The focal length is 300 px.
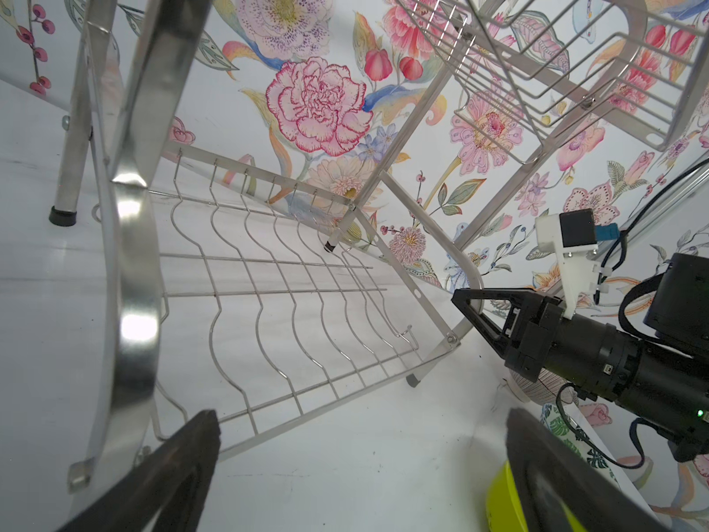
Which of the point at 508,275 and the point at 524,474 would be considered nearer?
the point at 524,474

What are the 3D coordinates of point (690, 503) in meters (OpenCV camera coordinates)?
(0.604, 0.399, 0.526)

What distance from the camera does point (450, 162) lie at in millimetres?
554

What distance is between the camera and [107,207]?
102 mm

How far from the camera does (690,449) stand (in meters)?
0.214

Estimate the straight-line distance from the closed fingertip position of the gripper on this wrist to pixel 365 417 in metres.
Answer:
0.224

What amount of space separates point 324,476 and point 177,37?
0.264 metres

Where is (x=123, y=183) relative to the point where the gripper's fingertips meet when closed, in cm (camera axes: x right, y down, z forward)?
(-8.3, -7.6, 1.2)

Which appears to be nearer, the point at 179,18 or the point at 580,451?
the point at 179,18

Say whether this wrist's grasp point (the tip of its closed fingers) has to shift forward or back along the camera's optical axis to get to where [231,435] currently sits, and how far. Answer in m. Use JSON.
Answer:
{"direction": "forward", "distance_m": 0.125}

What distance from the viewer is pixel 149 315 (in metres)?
0.093

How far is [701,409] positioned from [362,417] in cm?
25.9

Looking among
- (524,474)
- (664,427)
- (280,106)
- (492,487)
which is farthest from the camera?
(280,106)

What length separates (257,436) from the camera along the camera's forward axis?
0.753ft

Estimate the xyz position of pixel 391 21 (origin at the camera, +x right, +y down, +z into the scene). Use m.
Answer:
(0.053, -0.320, 0.409)

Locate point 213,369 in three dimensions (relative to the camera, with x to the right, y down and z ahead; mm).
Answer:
(-113, 77, 245)

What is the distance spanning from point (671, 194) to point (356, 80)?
30.03 inches

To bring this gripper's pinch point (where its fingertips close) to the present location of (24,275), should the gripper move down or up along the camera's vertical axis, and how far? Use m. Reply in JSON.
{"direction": "up", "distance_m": 0.043}

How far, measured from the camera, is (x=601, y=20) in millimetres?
449

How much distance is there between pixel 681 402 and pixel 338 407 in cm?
26.8

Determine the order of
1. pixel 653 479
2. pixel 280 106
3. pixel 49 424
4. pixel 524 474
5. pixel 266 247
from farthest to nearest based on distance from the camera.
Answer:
pixel 653 479 > pixel 280 106 > pixel 266 247 > pixel 49 424 > pixel 524 474

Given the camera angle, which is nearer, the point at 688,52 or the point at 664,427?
the point at 664,427

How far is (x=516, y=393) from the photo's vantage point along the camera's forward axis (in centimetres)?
51.4

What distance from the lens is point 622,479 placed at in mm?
529

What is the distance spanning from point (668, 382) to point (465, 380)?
26.0 cm

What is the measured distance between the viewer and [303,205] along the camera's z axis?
53.8 centimetres

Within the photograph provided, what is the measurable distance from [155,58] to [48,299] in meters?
0.211
